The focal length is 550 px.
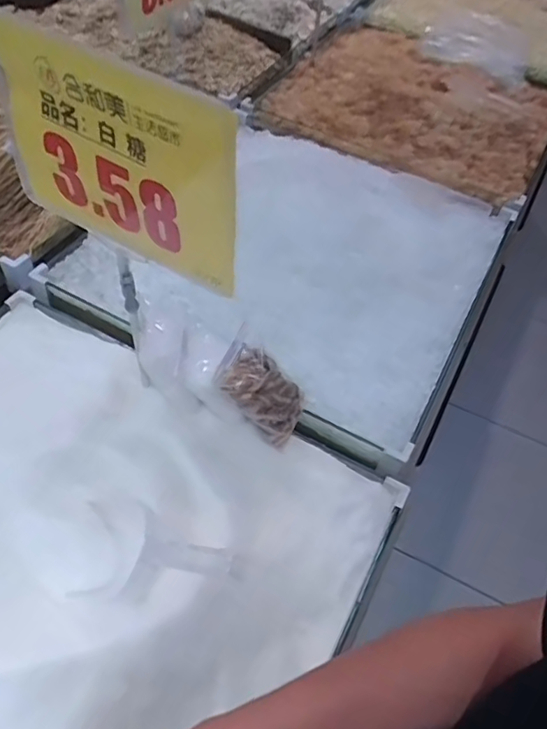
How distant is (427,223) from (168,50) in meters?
0.894

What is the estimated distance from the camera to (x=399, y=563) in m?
1.607

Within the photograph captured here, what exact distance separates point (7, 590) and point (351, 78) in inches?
58.97

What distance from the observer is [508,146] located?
5.060ft

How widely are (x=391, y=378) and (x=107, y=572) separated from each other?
550 mm

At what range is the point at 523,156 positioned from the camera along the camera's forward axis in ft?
5.069

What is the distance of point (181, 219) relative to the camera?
56.0 centimetres

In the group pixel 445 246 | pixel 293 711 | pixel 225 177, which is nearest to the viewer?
pixel 293 711

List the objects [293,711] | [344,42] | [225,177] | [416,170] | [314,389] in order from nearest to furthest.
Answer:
[293,711] → [225,177] → [314,389] → [416,170] → [344,42]

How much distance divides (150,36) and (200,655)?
1.557m

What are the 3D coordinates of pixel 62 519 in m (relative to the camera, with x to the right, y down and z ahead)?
(-0.266, 0.195, 0.684)

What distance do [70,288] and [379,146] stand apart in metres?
0.855

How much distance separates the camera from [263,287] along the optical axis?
0.957m

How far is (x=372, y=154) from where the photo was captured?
1.408 meters

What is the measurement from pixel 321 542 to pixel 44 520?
37.4cm

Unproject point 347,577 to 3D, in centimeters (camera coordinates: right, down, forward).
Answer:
(10.1, 29.1, 74.7)

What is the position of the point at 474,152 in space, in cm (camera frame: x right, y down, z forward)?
(53.3, -56.1, 150.1)

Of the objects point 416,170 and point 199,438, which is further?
point 416,170

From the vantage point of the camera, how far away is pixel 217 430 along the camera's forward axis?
0.847m

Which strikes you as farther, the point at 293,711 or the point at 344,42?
the point at 344,42

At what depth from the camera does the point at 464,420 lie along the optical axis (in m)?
1.878

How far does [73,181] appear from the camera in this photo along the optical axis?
0.616 metres

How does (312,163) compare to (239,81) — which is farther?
(239,81)
